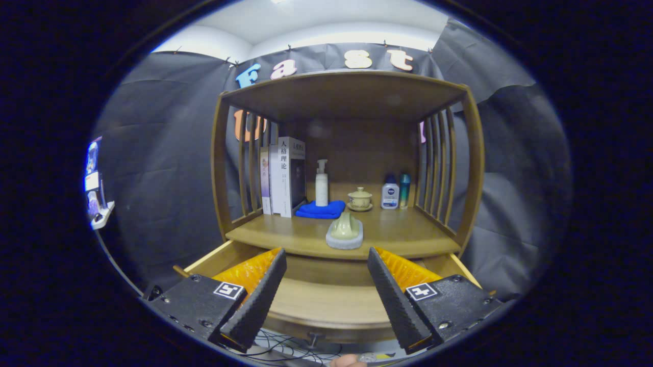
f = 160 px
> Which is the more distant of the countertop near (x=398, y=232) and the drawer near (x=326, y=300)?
the countertop
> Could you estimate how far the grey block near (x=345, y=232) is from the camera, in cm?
30.0 cm
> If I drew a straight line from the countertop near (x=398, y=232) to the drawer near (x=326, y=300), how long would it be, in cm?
24.8 cm
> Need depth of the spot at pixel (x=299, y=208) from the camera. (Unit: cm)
49.7 cm
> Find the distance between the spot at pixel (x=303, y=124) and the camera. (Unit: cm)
57.3 cm
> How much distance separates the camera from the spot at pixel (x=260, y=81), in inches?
34.8 in
